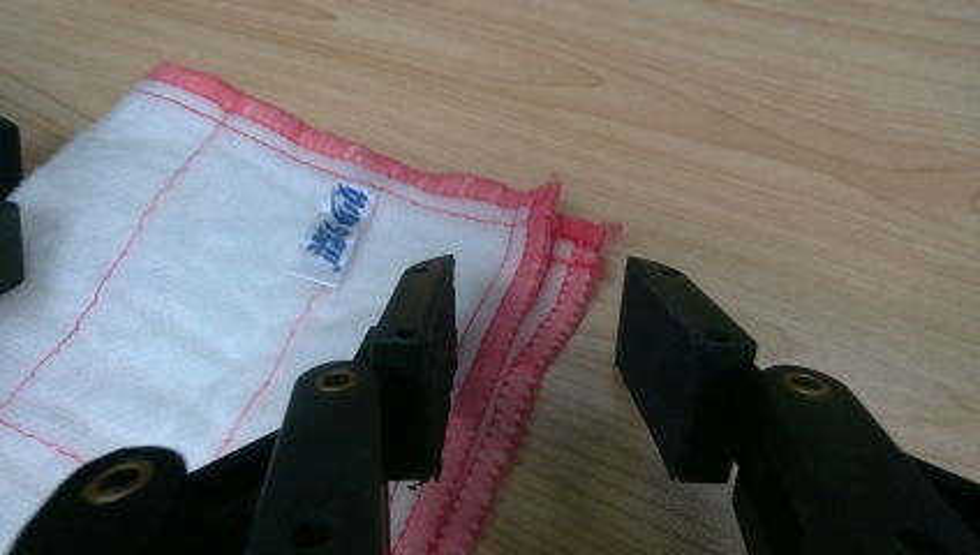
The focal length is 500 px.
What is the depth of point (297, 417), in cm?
6.1
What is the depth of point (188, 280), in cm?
11.6
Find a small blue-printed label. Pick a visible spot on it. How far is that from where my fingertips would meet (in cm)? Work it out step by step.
Where the fingertips would meet: pixel (528, 306), depth ≈ 11.2 cm
Small blue-printed label: pixel (322, 262), depth ≈ 12.0 cm
Forward = object depth − fingertip depth = 12.0 − 11.2 = 0.8 cm
Right of the fingertips ≈ -4.9 cm
Down from the fingertips ≈ -1.0 cm
Distance = √(forward² + right² + down²) = √(0.8² + (-4.9)² + (-1.0)²) = 5.1 cm
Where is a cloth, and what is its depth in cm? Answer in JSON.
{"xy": [165, 329], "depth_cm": 11.2}
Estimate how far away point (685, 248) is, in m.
0.126
